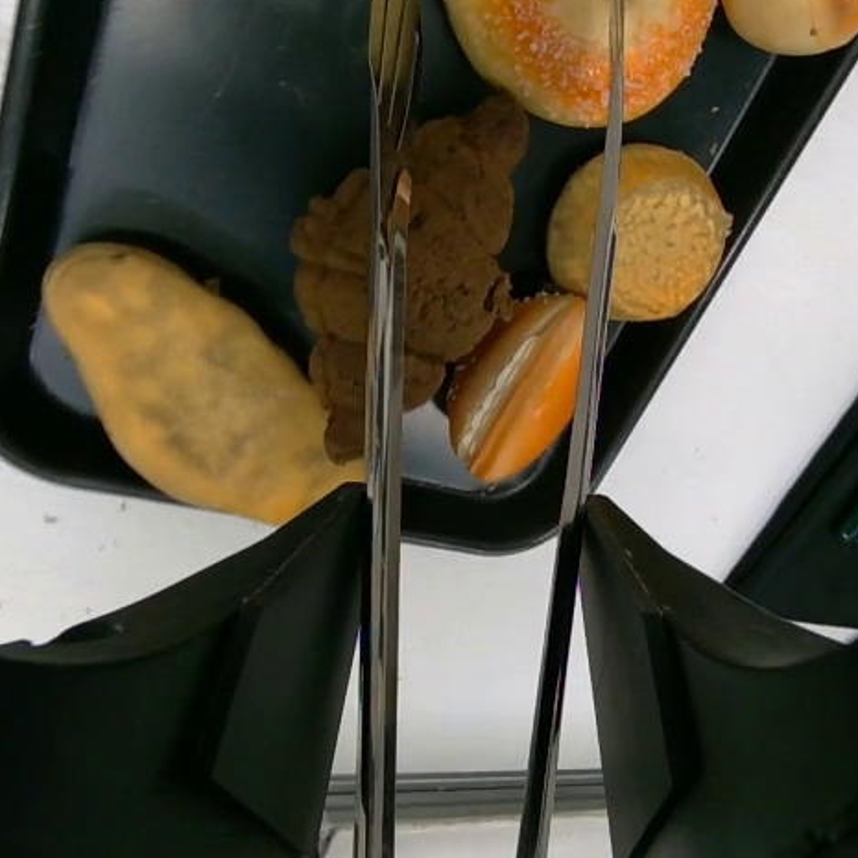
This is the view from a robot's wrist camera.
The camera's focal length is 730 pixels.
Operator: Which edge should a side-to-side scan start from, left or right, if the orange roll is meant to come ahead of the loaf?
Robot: Right
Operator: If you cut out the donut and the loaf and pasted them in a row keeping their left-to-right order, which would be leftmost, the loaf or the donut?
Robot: The loaf
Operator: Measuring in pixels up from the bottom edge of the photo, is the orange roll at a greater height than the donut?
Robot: No
